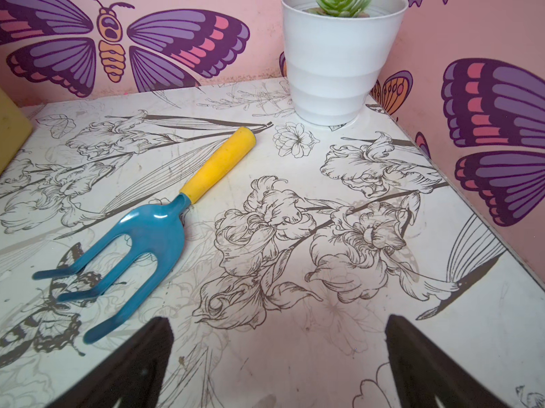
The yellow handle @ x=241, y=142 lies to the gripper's left.
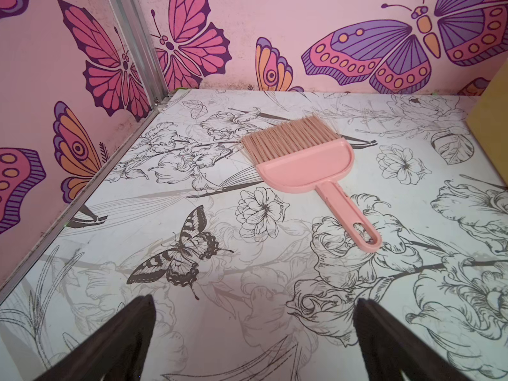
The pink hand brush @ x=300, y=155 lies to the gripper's right.
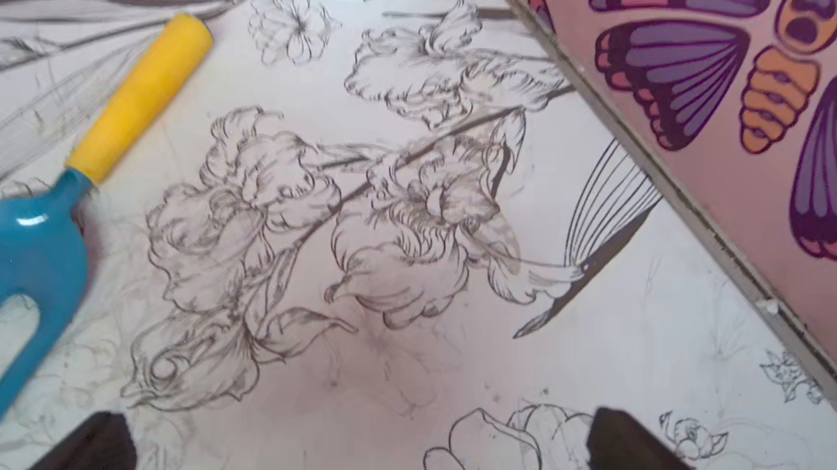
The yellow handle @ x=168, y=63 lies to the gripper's left.
